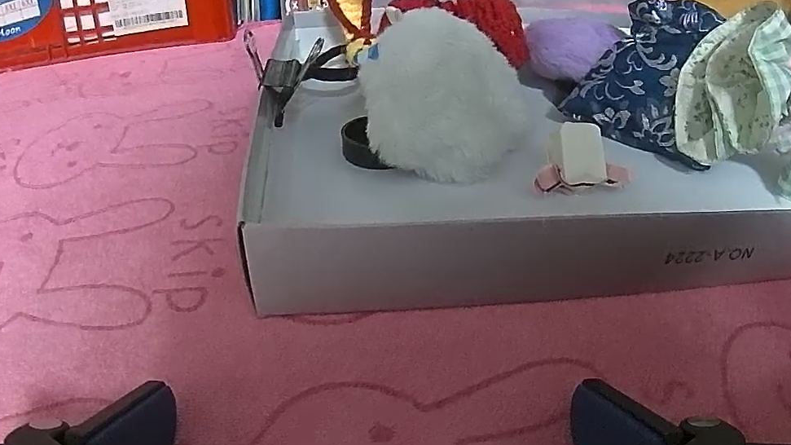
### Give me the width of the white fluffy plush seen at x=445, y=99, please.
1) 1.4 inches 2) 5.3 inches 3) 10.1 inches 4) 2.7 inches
4

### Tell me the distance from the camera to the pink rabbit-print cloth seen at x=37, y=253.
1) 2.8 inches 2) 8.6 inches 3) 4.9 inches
2

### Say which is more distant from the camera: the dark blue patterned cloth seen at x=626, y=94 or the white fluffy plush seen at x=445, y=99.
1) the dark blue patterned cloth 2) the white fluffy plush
1

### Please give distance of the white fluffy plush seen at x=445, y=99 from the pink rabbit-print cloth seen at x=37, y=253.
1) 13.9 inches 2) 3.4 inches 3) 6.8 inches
3

